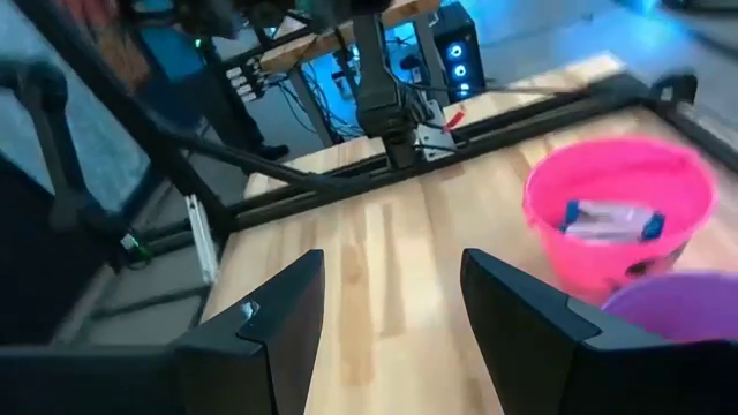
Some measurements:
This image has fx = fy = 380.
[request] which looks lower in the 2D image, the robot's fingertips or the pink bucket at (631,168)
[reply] The robot's fingertips
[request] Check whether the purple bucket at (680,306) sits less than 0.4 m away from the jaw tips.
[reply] Yes
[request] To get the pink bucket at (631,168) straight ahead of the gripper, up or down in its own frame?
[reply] Down
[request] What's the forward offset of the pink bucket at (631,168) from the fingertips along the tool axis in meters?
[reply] 0.278 m
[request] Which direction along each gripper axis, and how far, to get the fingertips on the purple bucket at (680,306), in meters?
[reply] Right 0.222 m; down 0.110 m; forward 0.136 m
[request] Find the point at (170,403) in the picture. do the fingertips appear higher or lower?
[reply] Higher
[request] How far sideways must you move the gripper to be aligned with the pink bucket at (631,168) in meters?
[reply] Right 0.262 m
